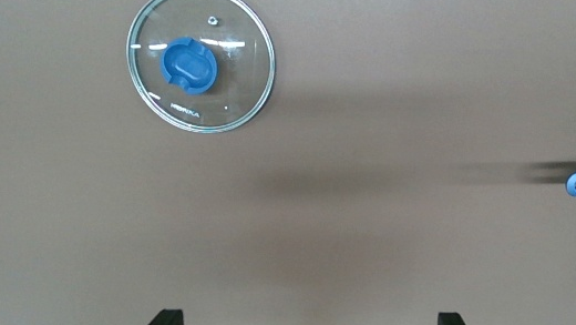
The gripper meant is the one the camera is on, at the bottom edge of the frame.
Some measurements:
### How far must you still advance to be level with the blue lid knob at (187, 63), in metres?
0.321

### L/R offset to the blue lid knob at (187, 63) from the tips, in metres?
0.159 to the left

